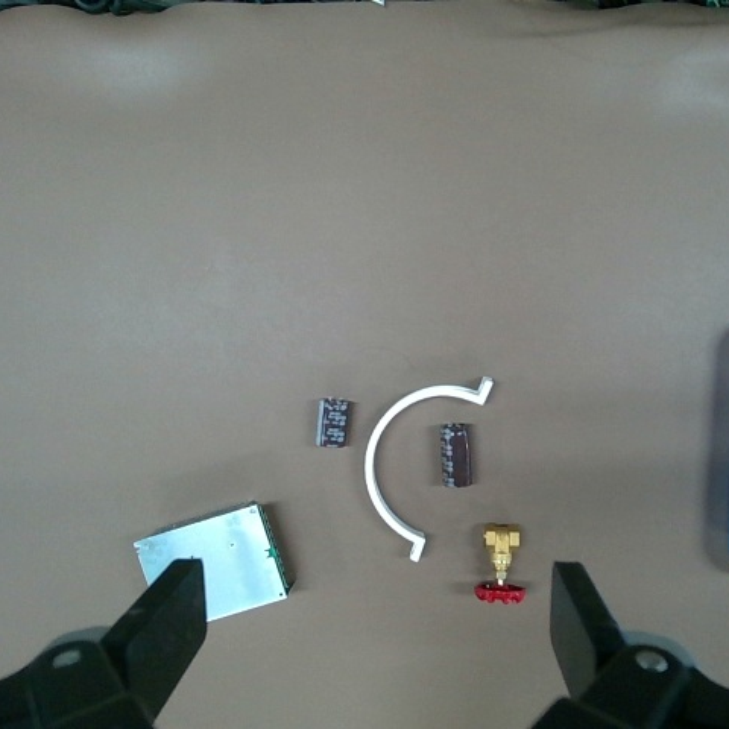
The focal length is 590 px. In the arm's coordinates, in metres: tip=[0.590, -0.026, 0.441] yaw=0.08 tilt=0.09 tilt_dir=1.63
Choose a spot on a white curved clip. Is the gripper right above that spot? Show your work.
White curved clip: at (442, 391)
Spot straight below the gripper: (405, 431)
Gap right in the picture ≈ 0.037 m
Gap up in the picture ≈ 0.042 m
Picture right, in the arm's axes = (cos(yaw), sin(yaw)) = (cos(0.08), sin(0.08)) = (0.997, 0.080)
Picture up, in the arm's axes = (-sin(yaw), cos(yaw)) = (-0.080, 0.997)
Move = gap right * picture right + gap up * picture up = 0.037 * (0.997, 0.080) + 0.042 * (-0.080, 0.997) = (0.034, 0.045) m
New position = tip + move = (0.590, -0.026) + (0.034, 0.045) = (0.624, 0.019) m
Length of the move = sqrt(0.034^2 + 0.045^2) = 0.056 m
Lined up (within 0.02 m)? 0.056 >= 0.02, so no
